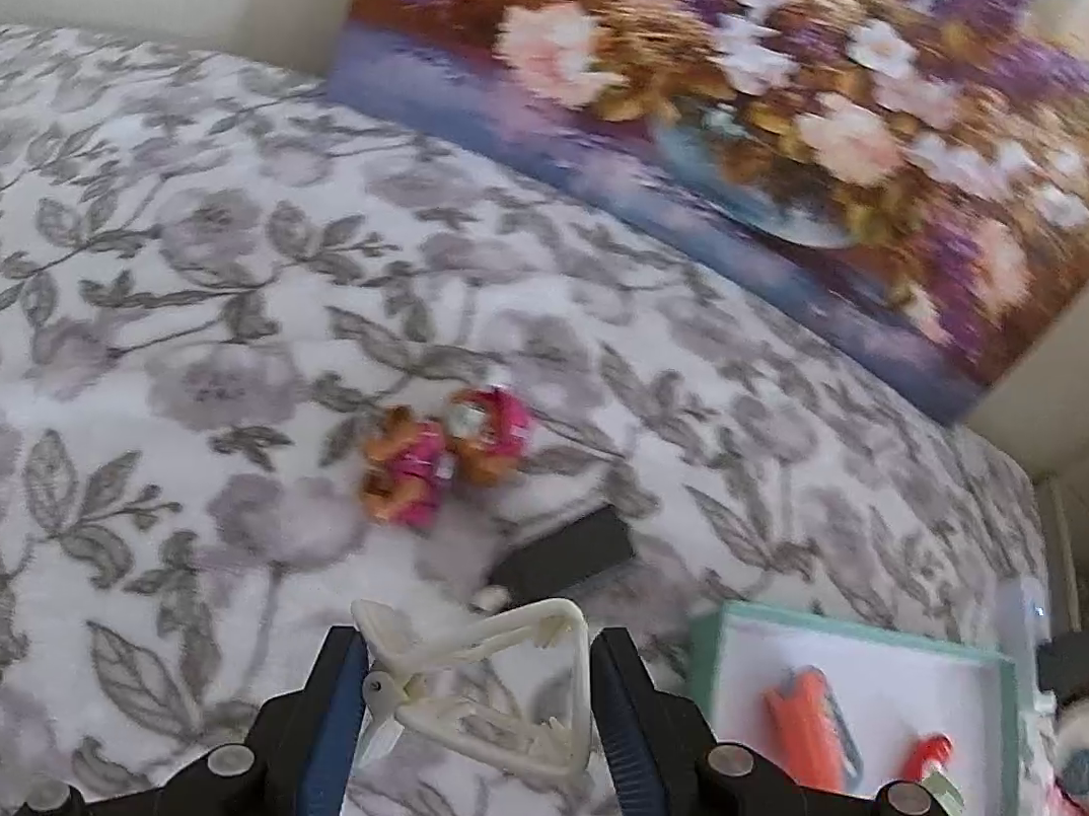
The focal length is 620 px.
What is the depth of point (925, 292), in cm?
36.8
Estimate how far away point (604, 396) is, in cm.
33.2
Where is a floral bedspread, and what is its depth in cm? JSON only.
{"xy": [20, 396], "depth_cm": 24.2}
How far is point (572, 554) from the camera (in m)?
0.244
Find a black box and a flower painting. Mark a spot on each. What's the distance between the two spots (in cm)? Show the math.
Black box: pixel (563, 560), depth ≈ 24.2 cm
Flower painting: pixel (760, 52), depth ≈ 29.3 cm
Difference across the image ≈ 33.7 cm
Depth difference = 29.3 - 24.2 = 5.1 cm
Distance = sqrt(difference across the image^2 + depth difference^2) = sqrt(33.7^2 + 5.1^2) = 34.1 cm
